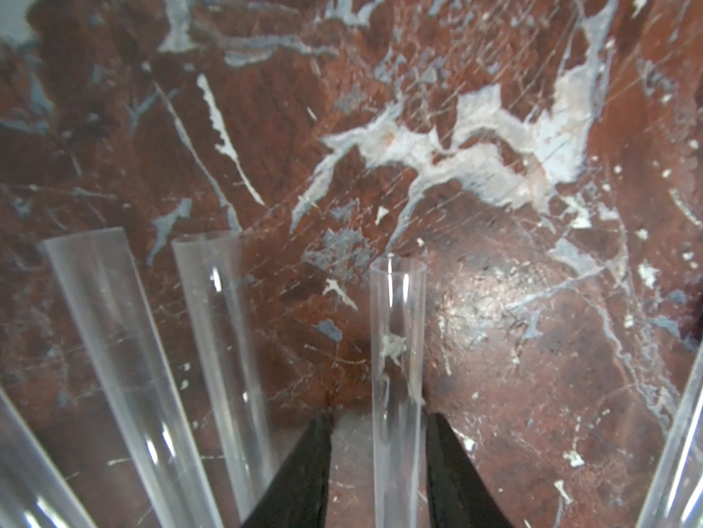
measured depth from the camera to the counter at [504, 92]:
7 cm
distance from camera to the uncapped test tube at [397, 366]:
9 cm
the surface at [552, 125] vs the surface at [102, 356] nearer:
the surface at [552, 125]
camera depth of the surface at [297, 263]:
9 cm
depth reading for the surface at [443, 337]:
9 cm
